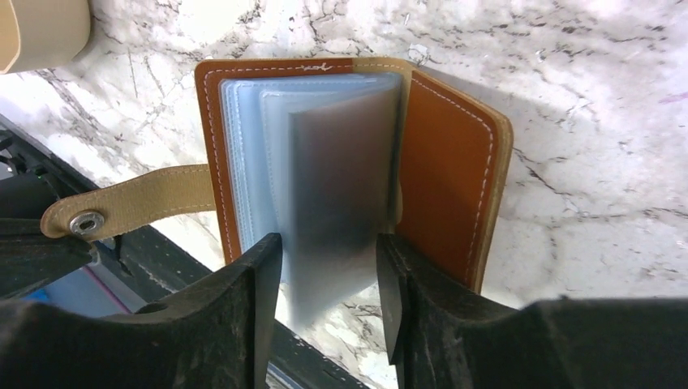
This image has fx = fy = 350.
Q1. Would the spot at (9,151) be farther from the viewpoint than the spot at (323,104)?
A1. yes

Q2. The spot at (223,60) closer than 16 centimetres to the lens?
A2. yes

Q3. What's the depth to the spot at (252,76)? (in centimeters) Number only.
A3. 12.3

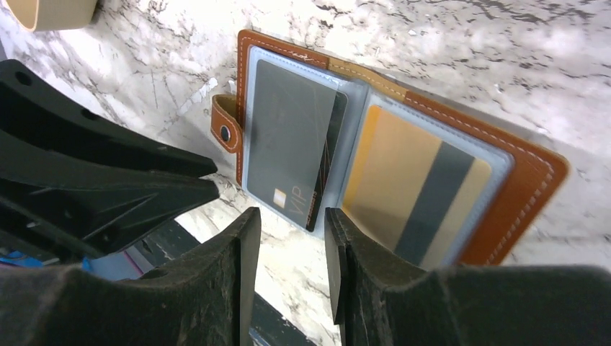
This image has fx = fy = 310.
Q4. Would the spot at (166,32) be farther from the viewpoint than the spot at (407,166)?
A4. yes

Q5. The spot at (349,83) closer than 9 centimetres to the lens?
A5. no

Q6. What's the depth to the spot at (21,172)? (in centimeters) Number only.
A6. 13.7

